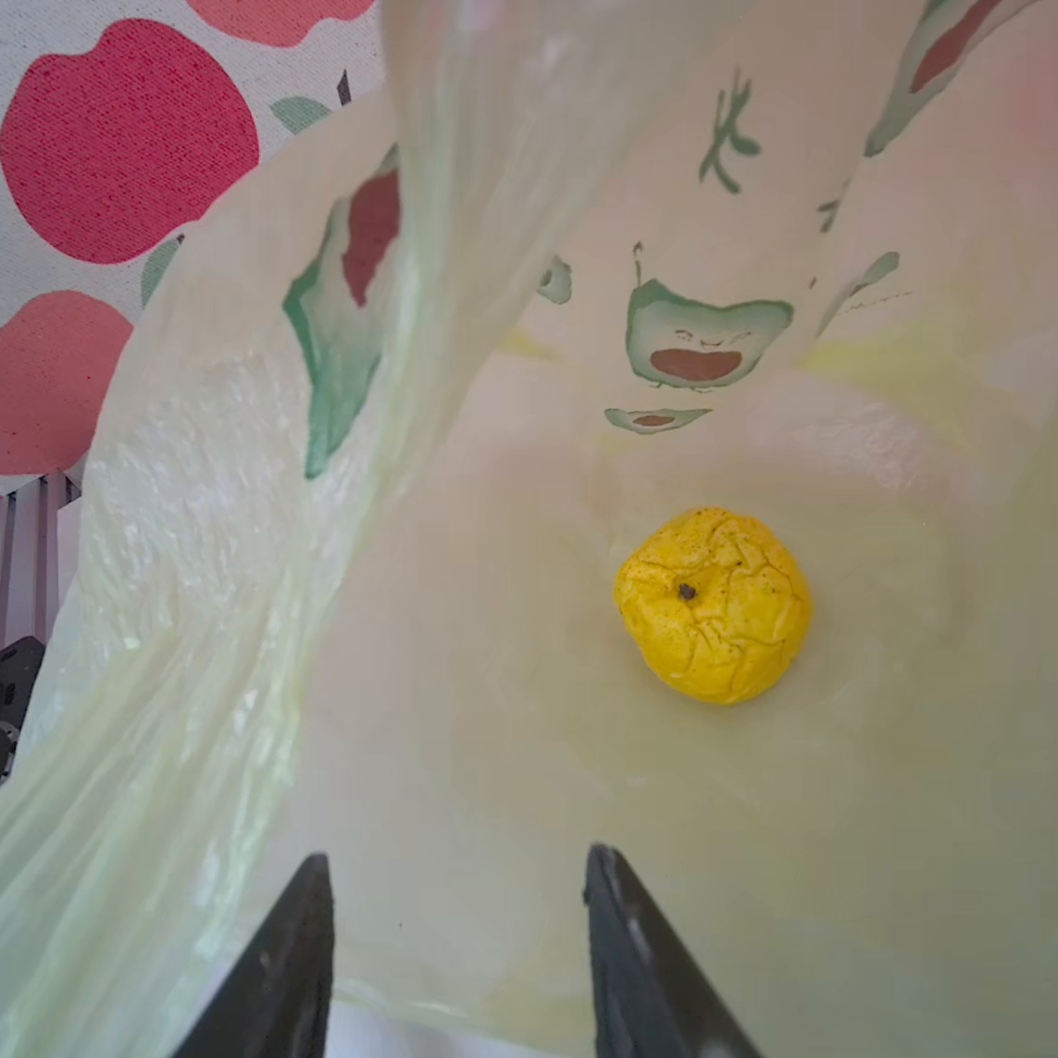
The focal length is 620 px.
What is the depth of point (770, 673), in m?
0.233
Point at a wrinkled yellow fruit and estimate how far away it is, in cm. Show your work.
Location: (714, 606)
Edge pixels: (649, 667), (784, 546)
Apparent span = √((784 - 649)² + (667 - 546)²) = 181 px
Real span ≈ 6.7 cm
Distance = focal length × real span / apparent span = 620 × 6.7 / 181 = 23.0 cm
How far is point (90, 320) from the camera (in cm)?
52.7
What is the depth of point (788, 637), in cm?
23.0
